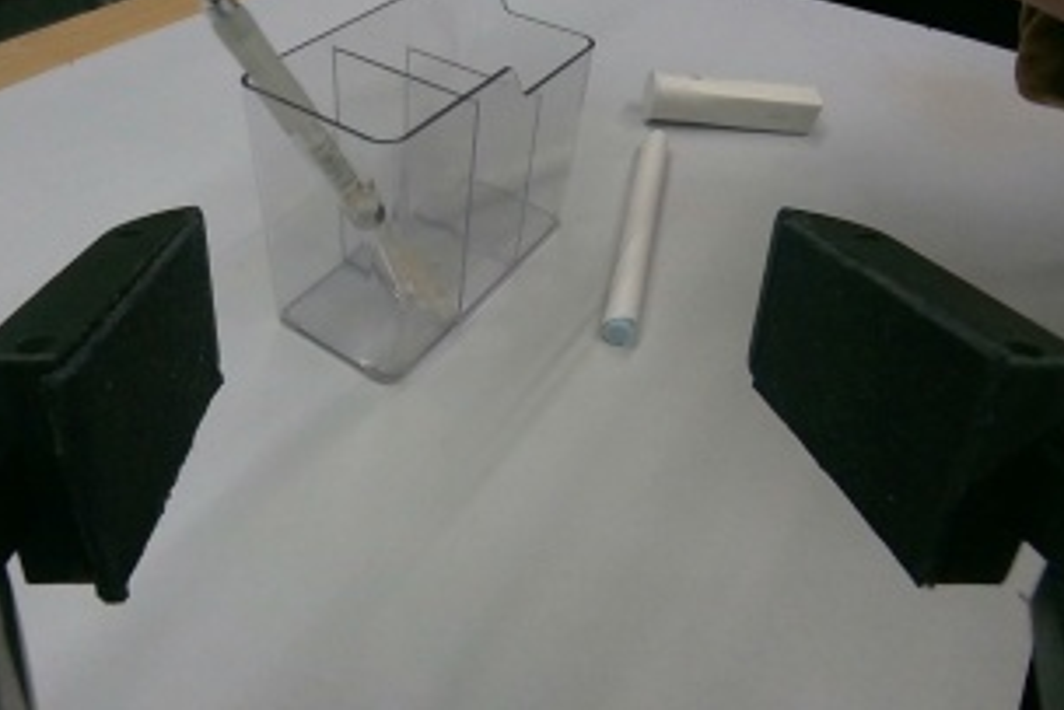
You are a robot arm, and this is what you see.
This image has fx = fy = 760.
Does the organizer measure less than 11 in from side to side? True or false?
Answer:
true
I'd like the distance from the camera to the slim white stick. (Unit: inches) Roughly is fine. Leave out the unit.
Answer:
14
